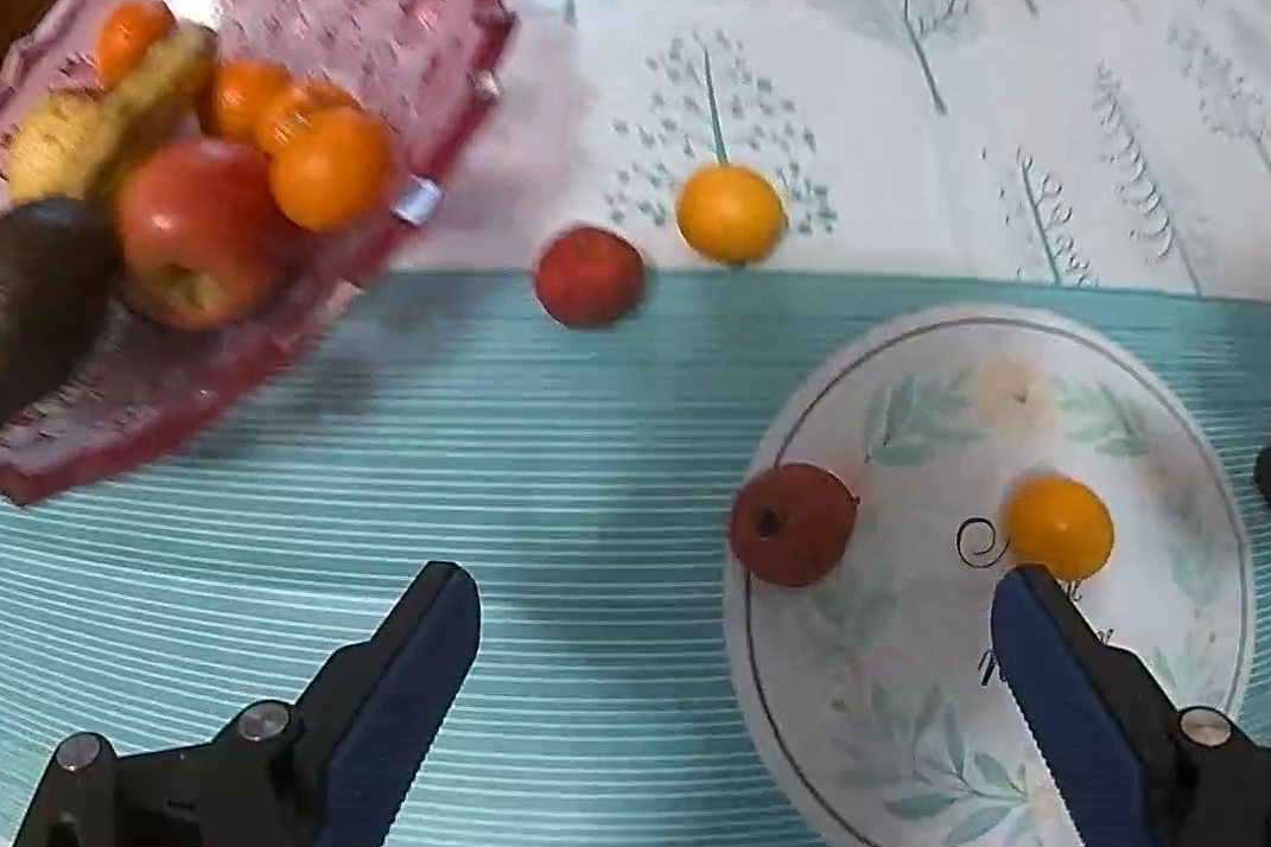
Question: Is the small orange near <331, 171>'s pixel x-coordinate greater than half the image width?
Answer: no

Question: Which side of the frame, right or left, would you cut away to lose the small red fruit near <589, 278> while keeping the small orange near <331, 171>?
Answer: right

